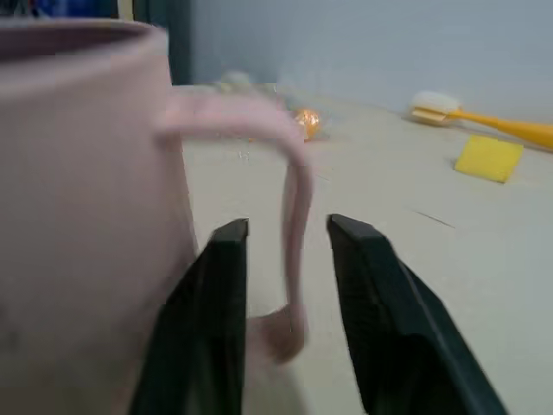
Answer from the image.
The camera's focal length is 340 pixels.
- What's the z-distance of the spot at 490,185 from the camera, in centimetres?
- 30cm
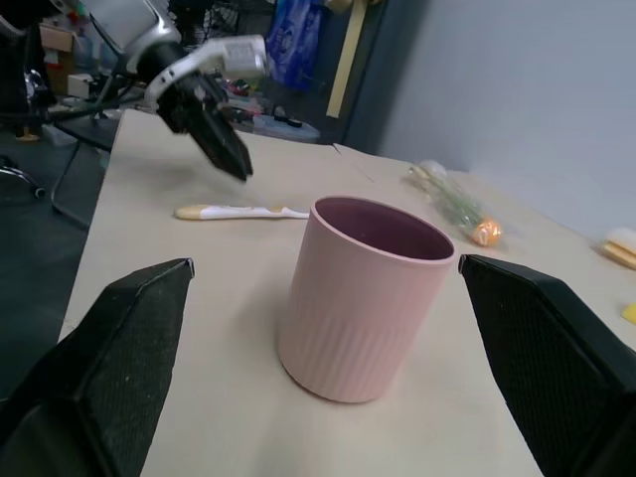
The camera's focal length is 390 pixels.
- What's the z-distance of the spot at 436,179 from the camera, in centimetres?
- 64cm
